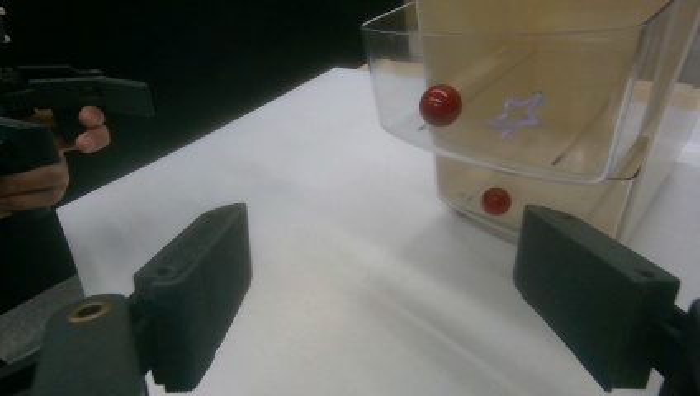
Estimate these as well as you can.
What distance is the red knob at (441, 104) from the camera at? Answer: Approximately 145 mm.
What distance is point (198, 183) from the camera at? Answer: Approximately 439 mm.
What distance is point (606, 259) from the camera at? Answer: Approximately 70 mm.
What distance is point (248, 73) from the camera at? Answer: Approximately 1023 mm.
